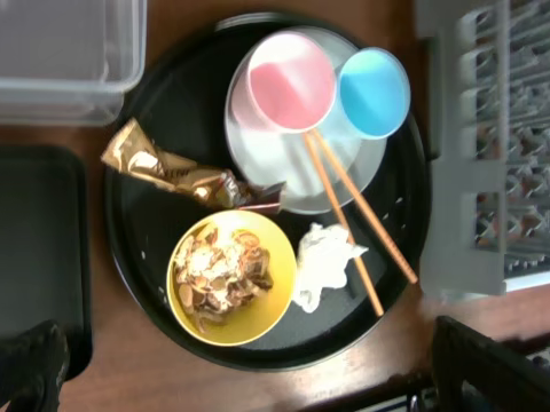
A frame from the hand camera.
- How far back from the lens is point <262, 353> (metres)?
- Around 0.389 m.
- depth from camera for point <486, 251>
I need it in metres.
- Around 0.401 m.
- Along the viewing direction, how far away is point <334, 102> (metres)?
- Around 0.313 m.
- Point <262, 353> from point <206, 81>, distance (metres)?
- Around 0.282 m.
- please estimate depth for point <347, 176>
I need it in metres.
- Around 0.426 m.
- Distance of point <440, 196> from the lens (metres)?
- Around 0.447 m.
- Give me the range from the camera to point <206, 81>. I need it in metres.
- Around 0.357 m.
